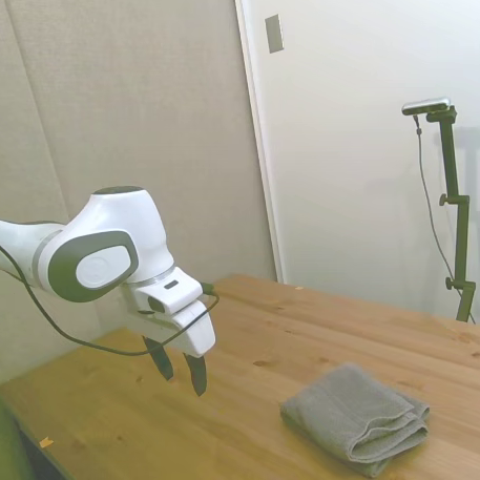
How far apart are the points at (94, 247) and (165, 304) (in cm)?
12.4
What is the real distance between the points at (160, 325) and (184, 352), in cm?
5.7
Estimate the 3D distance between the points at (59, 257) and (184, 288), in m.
0.168
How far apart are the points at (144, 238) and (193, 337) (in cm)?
15.7
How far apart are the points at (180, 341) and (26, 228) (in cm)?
26.7
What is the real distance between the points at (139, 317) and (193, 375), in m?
0.130
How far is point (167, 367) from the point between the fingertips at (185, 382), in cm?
4.5
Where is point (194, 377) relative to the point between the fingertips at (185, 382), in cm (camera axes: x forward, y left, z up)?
-5.3, -2.9, 2.8
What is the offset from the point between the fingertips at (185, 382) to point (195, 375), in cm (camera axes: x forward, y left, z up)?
-5.2, -3.1, 3.1
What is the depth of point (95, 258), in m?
0.513
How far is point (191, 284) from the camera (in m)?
0.609
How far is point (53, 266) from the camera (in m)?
0.496
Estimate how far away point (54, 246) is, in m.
0.510
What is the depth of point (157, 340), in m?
0.703
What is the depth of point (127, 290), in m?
0.601
